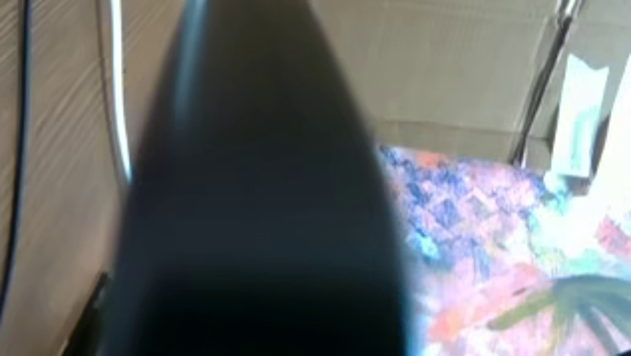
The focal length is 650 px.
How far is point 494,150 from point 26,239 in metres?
0.690

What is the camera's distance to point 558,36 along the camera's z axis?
2.696 feet

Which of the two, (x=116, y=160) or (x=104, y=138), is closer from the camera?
(x=104, y=138)

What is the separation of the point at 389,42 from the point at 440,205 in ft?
0.915

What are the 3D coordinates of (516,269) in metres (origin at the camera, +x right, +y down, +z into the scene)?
(0.310, 0.142, 1.055)

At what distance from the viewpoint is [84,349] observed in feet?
1.698

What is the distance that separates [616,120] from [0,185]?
2.548ft

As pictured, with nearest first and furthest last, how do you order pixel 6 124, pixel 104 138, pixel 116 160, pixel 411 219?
1. pixel 6 124
2. pixel 104 138
3. pixel 116 160
4. pixel 411 219

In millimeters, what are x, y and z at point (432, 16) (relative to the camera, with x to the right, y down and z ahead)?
(144, -201, 823)

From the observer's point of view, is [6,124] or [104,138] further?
[104,138]

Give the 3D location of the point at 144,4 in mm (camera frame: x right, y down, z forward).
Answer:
(-150, -151, 549)

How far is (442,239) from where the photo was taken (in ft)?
3.407

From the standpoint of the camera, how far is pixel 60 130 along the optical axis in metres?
0.418

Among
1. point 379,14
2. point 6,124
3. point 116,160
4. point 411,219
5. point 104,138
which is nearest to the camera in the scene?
point 6,124

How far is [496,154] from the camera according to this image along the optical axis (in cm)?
93.3

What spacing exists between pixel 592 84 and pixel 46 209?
2.286 ft

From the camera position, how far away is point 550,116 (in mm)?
886

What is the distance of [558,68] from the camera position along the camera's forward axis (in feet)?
2.777

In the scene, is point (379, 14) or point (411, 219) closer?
point (379, 14)

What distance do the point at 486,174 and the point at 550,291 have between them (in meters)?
0.253

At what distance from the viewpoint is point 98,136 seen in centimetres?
48.9

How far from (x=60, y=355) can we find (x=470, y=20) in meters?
0.612

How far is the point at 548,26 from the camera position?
81.5 cm
